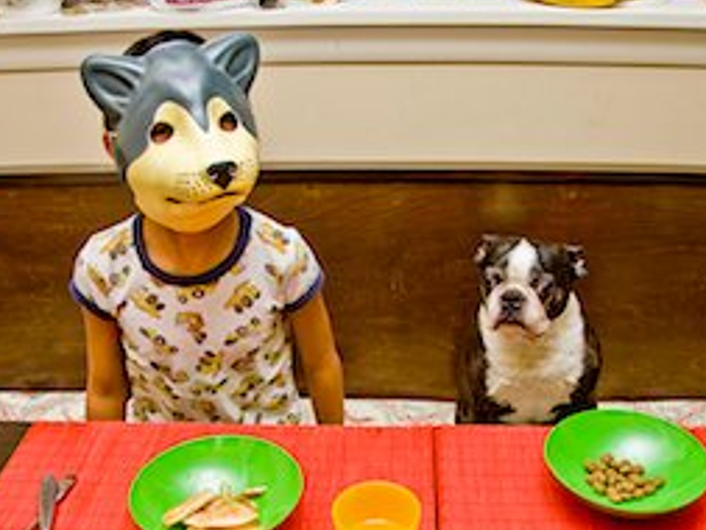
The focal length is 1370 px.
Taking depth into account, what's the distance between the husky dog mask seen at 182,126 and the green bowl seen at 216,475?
That's roughly 1.2 feet.

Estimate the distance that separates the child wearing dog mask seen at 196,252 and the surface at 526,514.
Looks like 1.7 feet.

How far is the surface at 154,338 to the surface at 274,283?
Close to 0.5 feet.

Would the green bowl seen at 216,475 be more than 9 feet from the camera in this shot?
no

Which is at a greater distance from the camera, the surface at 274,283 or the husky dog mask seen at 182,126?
Looks like the surface at 274,283.

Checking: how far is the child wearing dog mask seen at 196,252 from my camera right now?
5.3 feet.

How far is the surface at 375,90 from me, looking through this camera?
About 7.3 feet from the camera.

